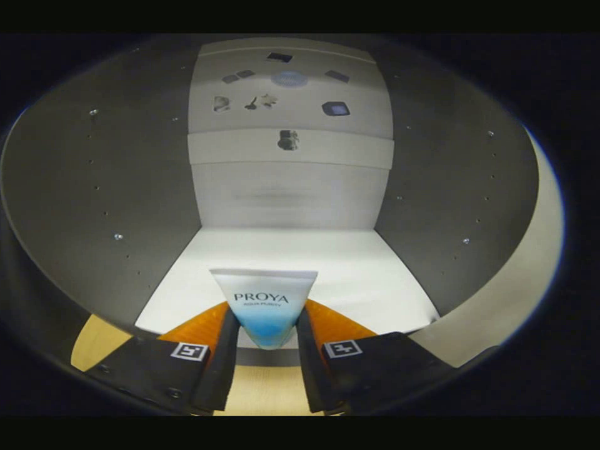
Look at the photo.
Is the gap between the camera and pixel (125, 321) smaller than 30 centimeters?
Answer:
Yes
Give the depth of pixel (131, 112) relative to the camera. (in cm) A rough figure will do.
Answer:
15 centimeters
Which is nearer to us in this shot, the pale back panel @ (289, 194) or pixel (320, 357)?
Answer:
Pixel (320, 357)
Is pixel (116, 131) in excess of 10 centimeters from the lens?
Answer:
Yes
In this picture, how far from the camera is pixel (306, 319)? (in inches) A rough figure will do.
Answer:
4 inches
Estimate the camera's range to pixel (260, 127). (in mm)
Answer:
348 millimeters
